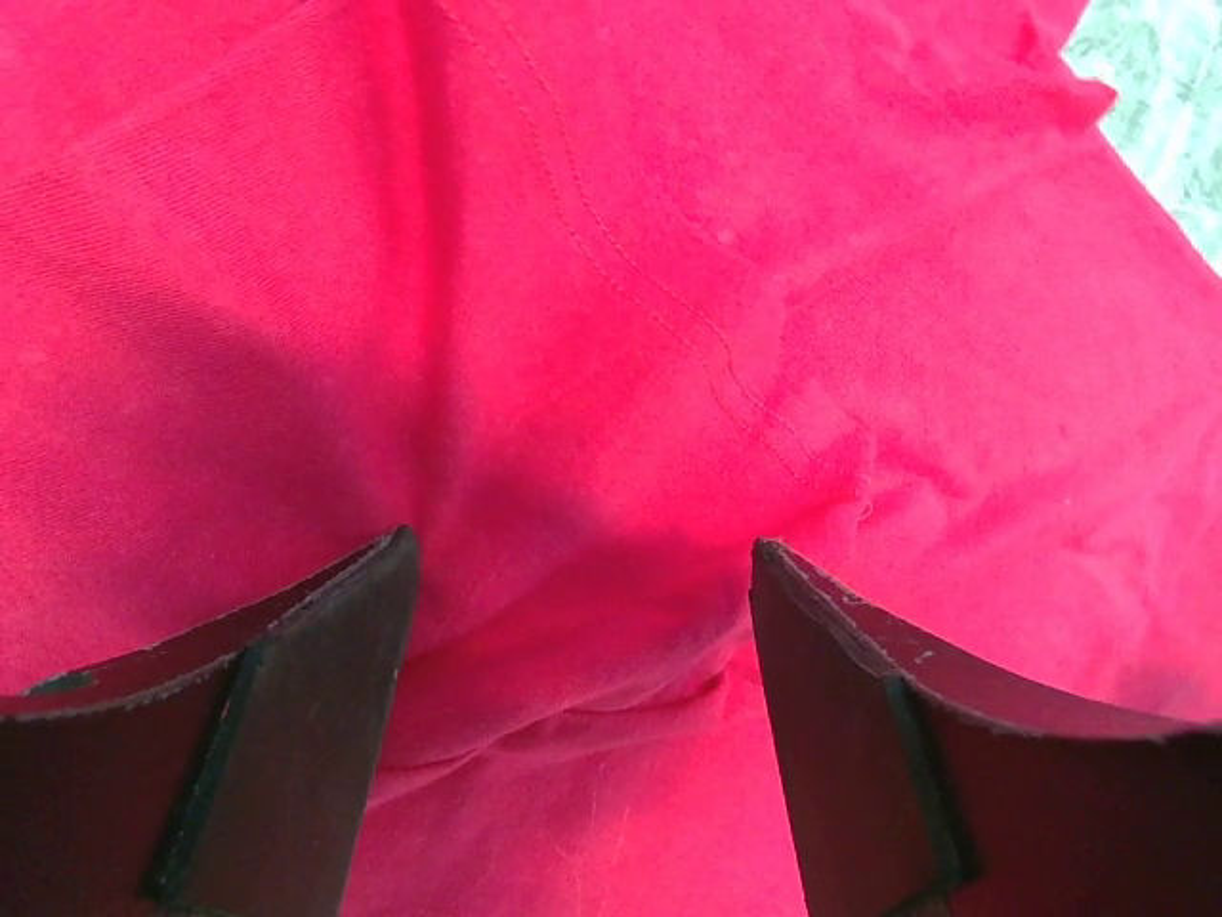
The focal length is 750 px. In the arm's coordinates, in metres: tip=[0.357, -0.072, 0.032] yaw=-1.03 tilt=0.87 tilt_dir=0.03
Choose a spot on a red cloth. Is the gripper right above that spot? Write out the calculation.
Red cloth: at (604, 295)
Spot straight below the gripper: (552, 539)
Error right in the image ≈ 0.013 m
Error up in the image ≈ 0.051 m
Image right, in the arm's axes = (cos(yaw), sin(yaw)) = (cos(-1.03), sin(-1.03)) = (0.515, -0.857)
Image up, in the arm's axes = (-sin(yaw), cos(yaw)) = (0.857, 0.515)
Move = error right * image right + error up * image up = 0.013 * (0.515, -0.857) + 0.051 * (0.857, 0.515) = (0.050, 0.015) m
Target = tip + move = (0.357, -0.072) + (0.050, 0.015) = (0.407, -0.057) m
Length of the move = sqrt(0.050^2 + 0.015^2) = 0.052 m
Lined up (within 0.02 m)? 0.052 >= 0.02, so no
